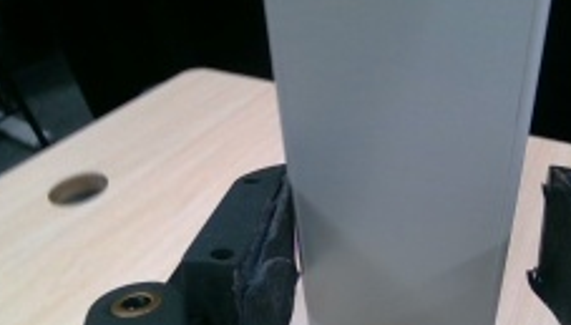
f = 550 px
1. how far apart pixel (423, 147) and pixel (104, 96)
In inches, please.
Around 59.9in.
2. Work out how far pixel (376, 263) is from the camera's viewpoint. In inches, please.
Close to 3.8in.
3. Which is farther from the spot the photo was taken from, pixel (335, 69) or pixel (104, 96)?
pixel (104, 96)
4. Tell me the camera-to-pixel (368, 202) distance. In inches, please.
Estimated at 3.6in.
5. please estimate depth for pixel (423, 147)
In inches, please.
Maybe 3.3in.
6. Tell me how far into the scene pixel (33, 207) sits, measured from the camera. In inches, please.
Looks like 19.5in.
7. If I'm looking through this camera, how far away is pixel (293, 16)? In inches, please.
The depth is 3.1in.
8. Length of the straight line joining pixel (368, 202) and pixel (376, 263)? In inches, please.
About 0.5in.
